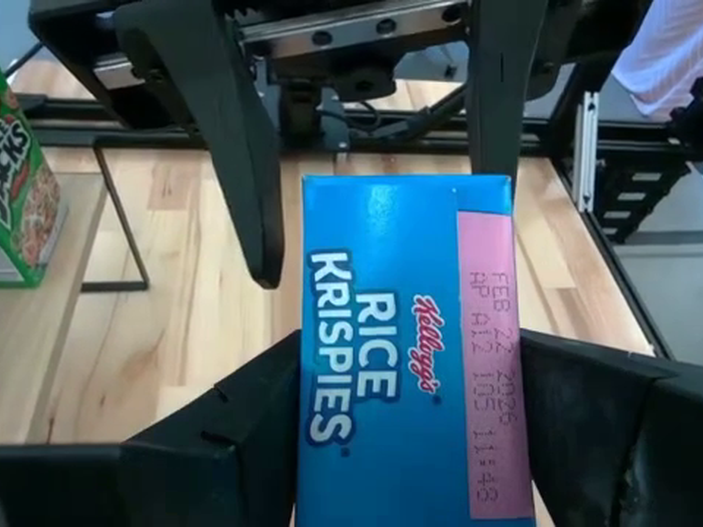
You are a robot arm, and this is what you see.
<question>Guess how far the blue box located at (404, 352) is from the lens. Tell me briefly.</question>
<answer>The blue box located at (404, 352) sits about 8.8 cm away.</answer>
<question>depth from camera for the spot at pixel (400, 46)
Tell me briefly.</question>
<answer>Close to 15.5 cm.</answer>
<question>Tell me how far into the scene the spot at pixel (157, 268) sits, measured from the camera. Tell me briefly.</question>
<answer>I'd say 49.7 cm.</answer>
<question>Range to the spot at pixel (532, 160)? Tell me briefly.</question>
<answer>Around 69.3 cm.</answer>
